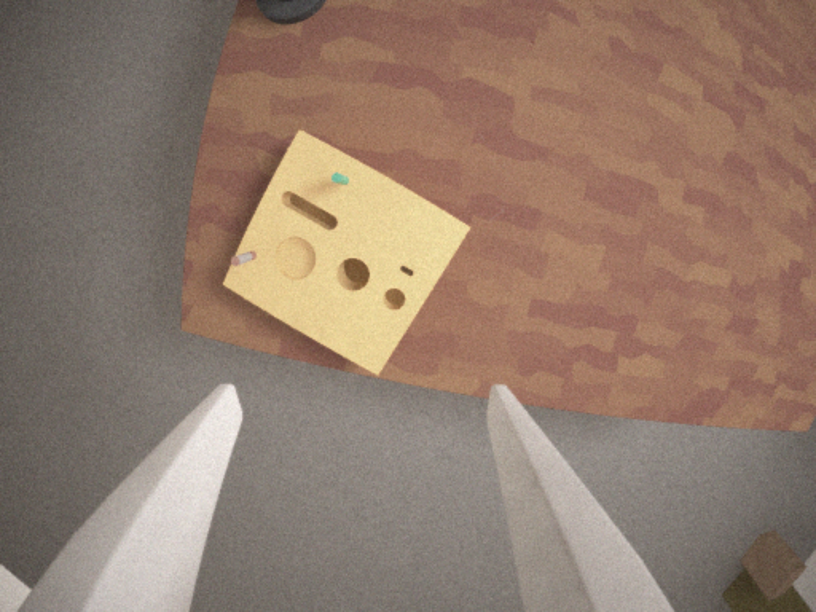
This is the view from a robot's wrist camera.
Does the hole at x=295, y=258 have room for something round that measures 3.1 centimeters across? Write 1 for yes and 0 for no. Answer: 1
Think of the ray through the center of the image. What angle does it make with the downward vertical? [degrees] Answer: 15 degrees
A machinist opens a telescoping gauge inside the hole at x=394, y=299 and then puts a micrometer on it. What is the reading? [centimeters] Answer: 2.3 centimeters
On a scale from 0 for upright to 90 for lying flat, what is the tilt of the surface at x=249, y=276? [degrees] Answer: 90 degrees
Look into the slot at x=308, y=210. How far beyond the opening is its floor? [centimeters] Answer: 3.0 centimeters
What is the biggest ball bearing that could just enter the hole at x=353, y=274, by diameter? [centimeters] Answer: 3.4 centimeters
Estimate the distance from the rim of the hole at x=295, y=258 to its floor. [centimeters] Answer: 1.0 centimeters
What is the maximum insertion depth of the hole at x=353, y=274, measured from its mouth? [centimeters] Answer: 4.4 centimeters
